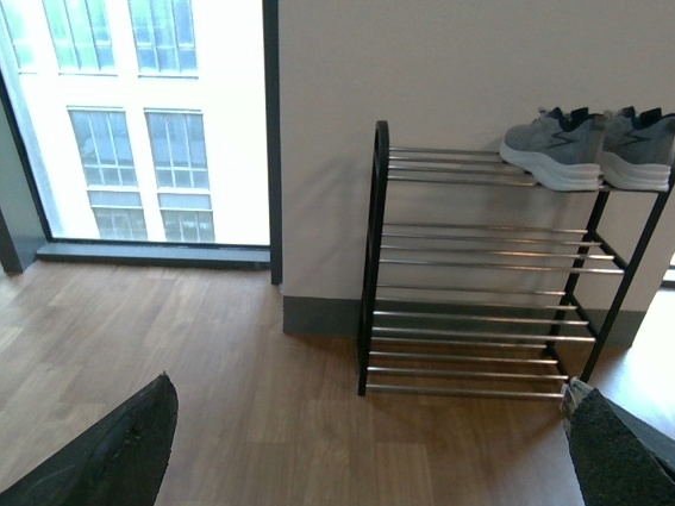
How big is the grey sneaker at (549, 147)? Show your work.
True size ≈ 16.0 cm
Edges: (500, 146), (600, 150)
Size in pixels = √((600 - 500)² + (150 - 146)²) = 100 px
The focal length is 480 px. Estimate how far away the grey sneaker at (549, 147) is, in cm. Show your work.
Depth = focal length × true size / size in pixels = 480 × 16.0 / 100 = 76.8 cm
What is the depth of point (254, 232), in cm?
159.2
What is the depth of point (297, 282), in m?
1.160
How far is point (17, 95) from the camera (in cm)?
136.8
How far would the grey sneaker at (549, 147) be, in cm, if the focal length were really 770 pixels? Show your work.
Depth = focal length × true size / size in pixels = 770 × 16.0 / 100 = 123.2 cm
